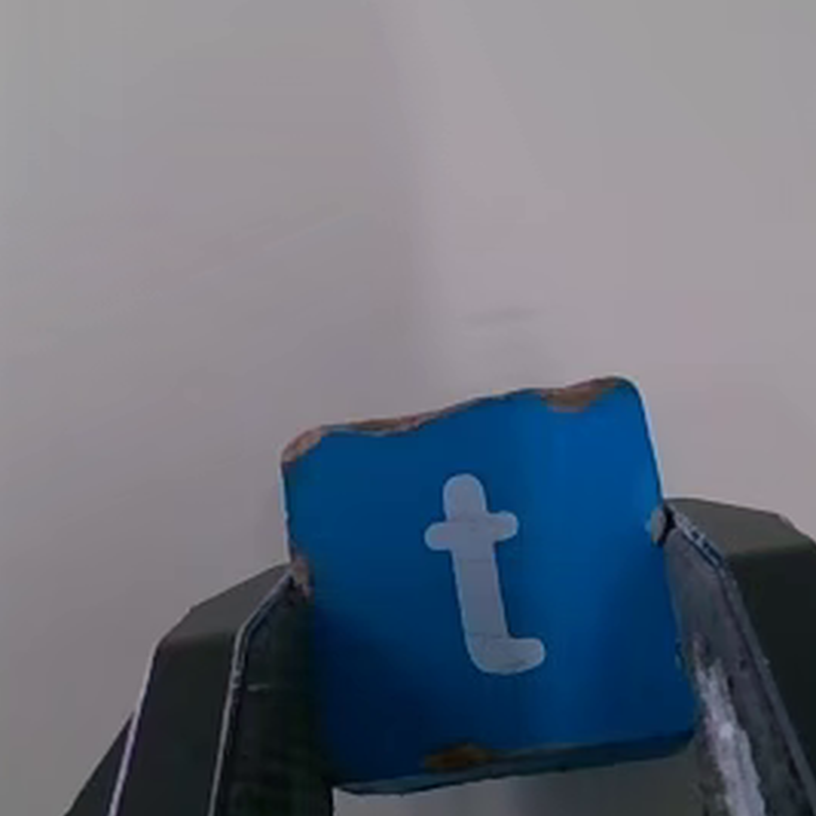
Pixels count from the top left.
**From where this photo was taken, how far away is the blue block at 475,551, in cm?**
10.1 cm

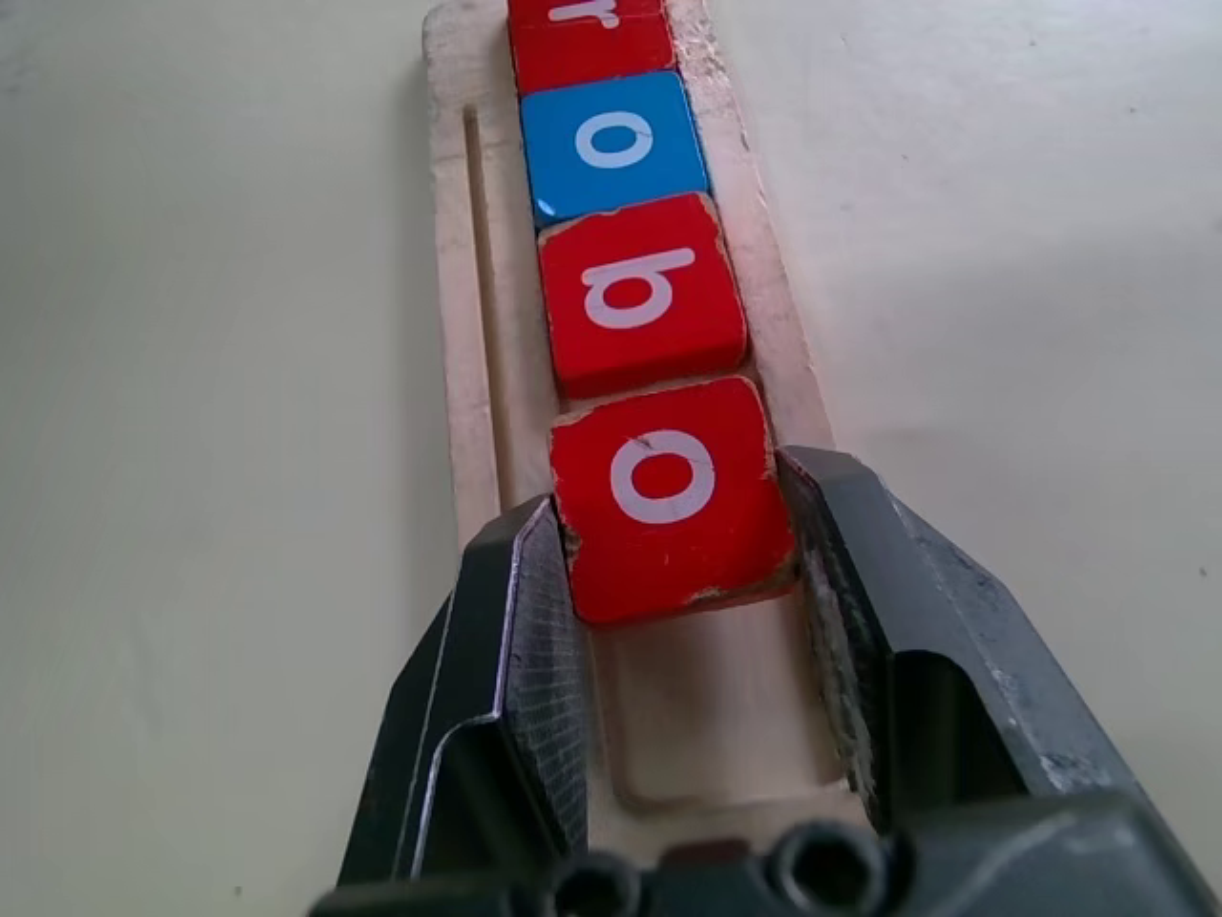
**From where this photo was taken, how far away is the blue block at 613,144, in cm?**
13.3 cm

